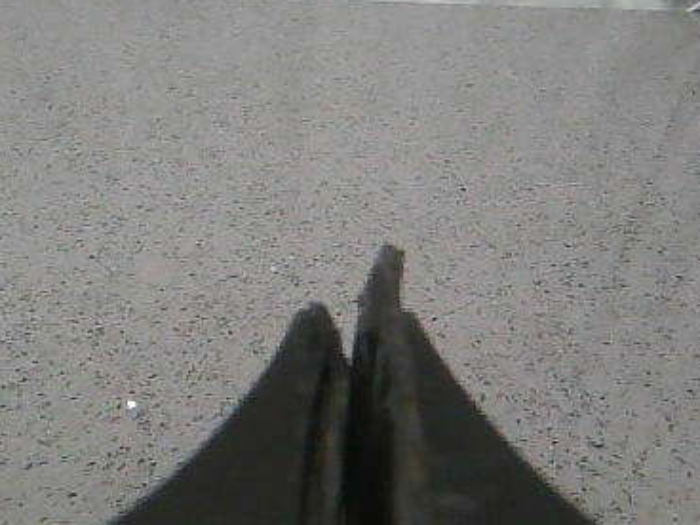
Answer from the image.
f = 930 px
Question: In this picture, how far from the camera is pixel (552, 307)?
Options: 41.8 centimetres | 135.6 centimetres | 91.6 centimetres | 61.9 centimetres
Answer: 41.8 centimetres

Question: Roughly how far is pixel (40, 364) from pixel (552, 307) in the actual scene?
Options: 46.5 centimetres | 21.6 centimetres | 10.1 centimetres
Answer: 21.6 centimetres

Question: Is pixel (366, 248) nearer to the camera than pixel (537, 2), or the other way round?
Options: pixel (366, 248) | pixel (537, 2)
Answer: pixel (366, 248)

